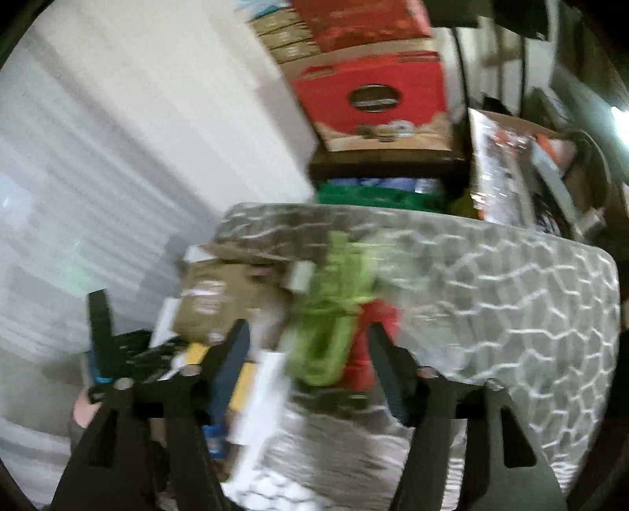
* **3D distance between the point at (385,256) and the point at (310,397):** 16 cm
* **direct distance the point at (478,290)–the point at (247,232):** 30 cm
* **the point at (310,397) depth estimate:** 21 cm
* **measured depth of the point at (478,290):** 19 cm
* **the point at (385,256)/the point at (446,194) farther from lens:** The point at (446,194)
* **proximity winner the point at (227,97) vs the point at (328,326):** The point at (328,326)
